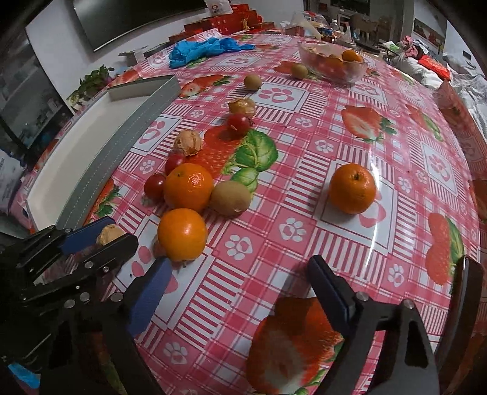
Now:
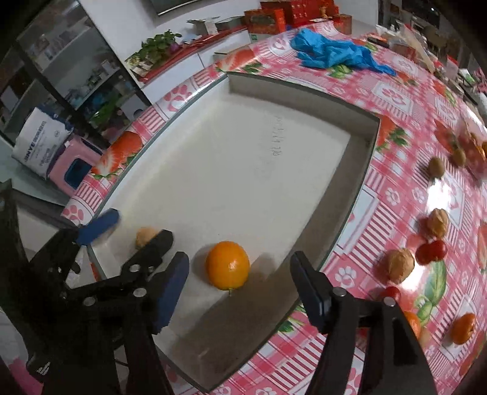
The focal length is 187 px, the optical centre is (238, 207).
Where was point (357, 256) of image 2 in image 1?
[157, 152]
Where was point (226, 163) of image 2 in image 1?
[100, 138]
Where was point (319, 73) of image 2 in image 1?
[179, 69]
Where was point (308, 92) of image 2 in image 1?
[149, 81]
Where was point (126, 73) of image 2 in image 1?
[68, 110]
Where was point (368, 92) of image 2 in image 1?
[211, 66]
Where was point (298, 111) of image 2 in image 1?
[147, 97]
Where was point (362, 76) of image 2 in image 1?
[215, 58]
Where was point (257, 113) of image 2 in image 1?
[124, 107]
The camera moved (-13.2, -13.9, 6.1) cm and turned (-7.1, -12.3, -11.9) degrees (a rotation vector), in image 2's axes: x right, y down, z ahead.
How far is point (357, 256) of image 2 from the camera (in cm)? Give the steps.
In image 1: (157, 152)
Lens distortion: too large to triangulate
Depth ~ 13.0 cm
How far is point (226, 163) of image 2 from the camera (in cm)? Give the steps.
In image 1: (100, 138)
Lens distortion: too large to triangulate
Depth ~ 19.0 cm
